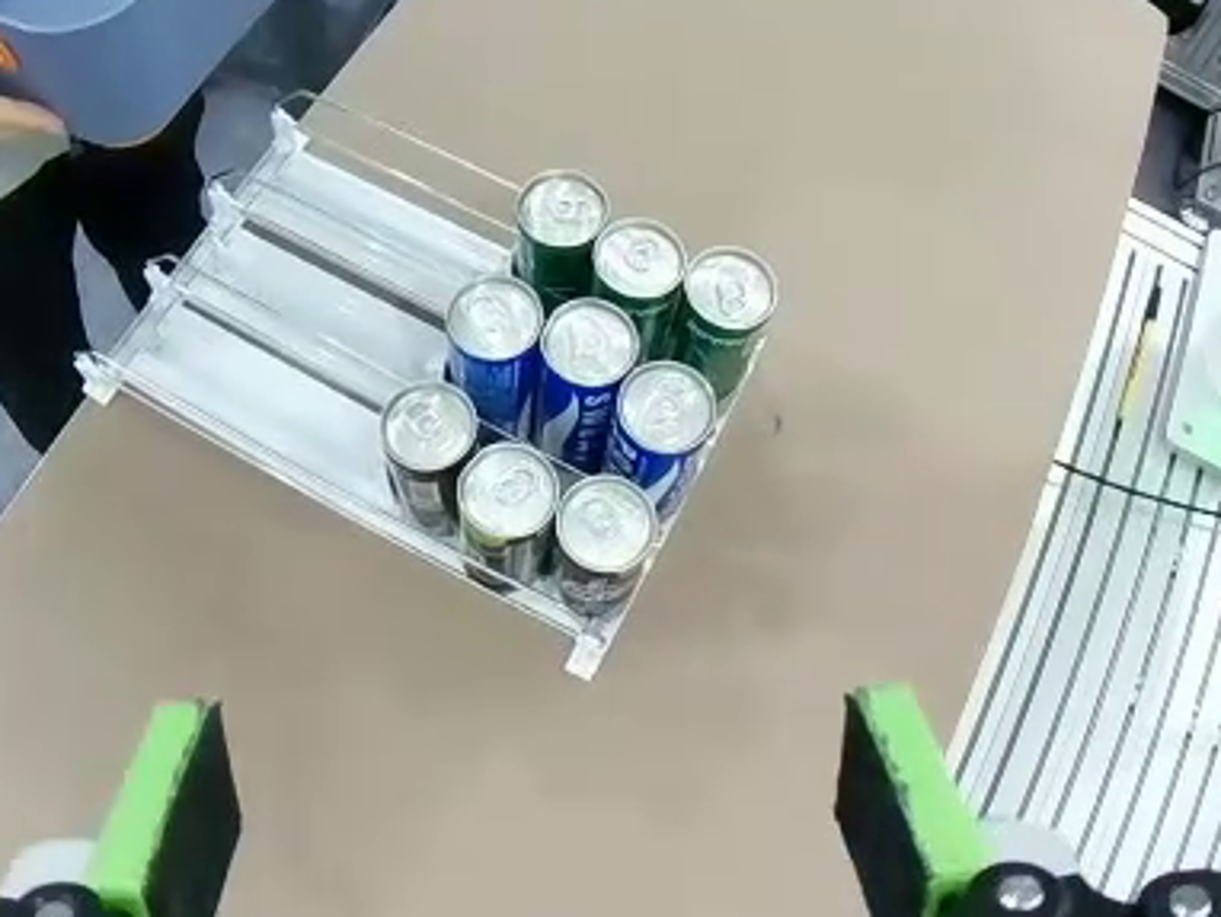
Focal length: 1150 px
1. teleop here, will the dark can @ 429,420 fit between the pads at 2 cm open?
no
